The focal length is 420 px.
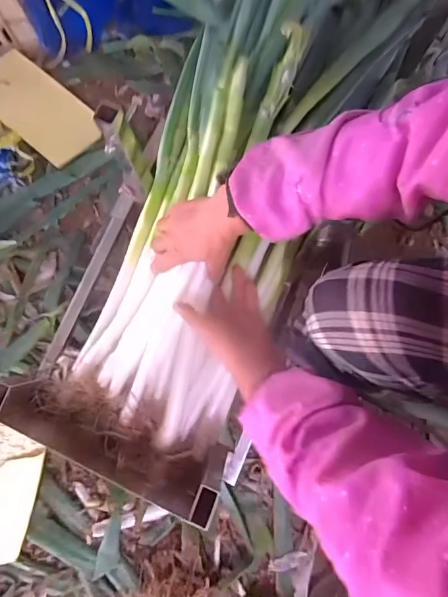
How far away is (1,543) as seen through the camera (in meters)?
0.746

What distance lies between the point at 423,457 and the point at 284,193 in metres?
0.250

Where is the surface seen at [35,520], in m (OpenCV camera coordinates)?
(-0.331, 0.372, 0.758)

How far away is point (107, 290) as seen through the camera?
82.2 centimetres

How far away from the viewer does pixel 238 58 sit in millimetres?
502

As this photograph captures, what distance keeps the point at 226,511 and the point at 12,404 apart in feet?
1.415

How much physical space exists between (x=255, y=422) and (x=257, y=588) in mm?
456

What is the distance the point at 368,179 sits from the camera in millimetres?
357

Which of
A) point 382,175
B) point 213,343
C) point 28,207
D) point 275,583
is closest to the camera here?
point 382,175

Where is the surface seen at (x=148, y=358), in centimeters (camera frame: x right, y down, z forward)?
(-10.4, 7.2, 56.3)

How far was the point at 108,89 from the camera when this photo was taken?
91.3 cm

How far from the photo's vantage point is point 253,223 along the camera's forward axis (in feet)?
1.352

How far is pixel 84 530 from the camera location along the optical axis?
75.7 cm

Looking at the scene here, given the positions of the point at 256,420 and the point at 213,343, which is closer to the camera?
the point at 256,420

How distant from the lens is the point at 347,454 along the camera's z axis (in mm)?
381

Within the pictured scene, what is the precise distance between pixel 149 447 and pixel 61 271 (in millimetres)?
436

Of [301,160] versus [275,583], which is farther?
[275,583]

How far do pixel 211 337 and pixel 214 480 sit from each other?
1.242 feet

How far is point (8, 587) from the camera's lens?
753 millimetres

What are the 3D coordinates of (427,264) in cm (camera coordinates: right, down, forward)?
(18.4, -3.7, 39.3)

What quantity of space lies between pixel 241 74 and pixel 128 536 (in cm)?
75.4

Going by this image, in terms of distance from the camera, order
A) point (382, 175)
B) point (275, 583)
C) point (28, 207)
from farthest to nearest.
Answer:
1. point (28, 207)
2. point (275, 583)
3. point (382, 175)
